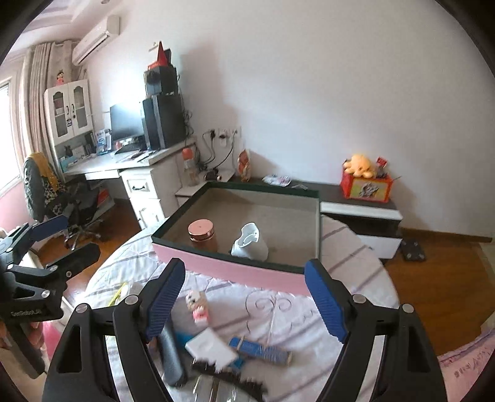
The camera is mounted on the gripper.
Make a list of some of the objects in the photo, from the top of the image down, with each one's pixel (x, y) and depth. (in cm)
- computer monitor: [127, 118], 124.5 cm
- black computer tower: [165, 127], 106.9 cm
- orange plush toy: [359, 165], 95.9 cm
- red box: [376, 190], 97.6 cm
- pink open box: [288, 220], 40.8 cm
- copper lidded jar: [201, 232], 31.3 cm
- small pink figurine: [196, 301], 21.9 cm

